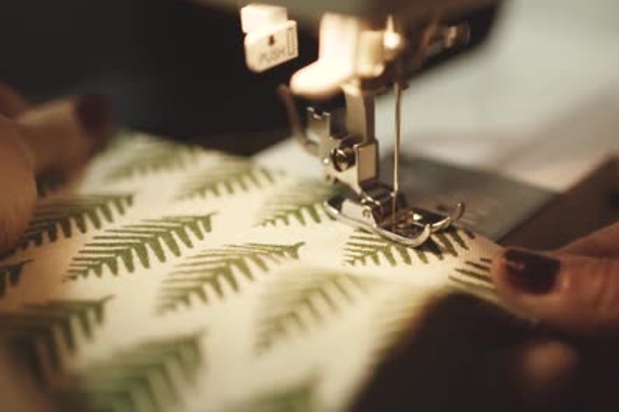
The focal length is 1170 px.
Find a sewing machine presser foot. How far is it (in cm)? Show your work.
Position in the image: (391, 216)
Edge pixels: (325, 204), (451, 224)
Size in the image = √((451 - 325)² + (224 - 204)²) = 128 px
True size ≈ 2.9 cm
Depth = focal length × true size / size in the image = 1170 × 2.9 / 128 = 26.5 cm
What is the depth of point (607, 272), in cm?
23.4
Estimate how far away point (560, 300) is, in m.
0.235
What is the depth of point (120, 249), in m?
0.254
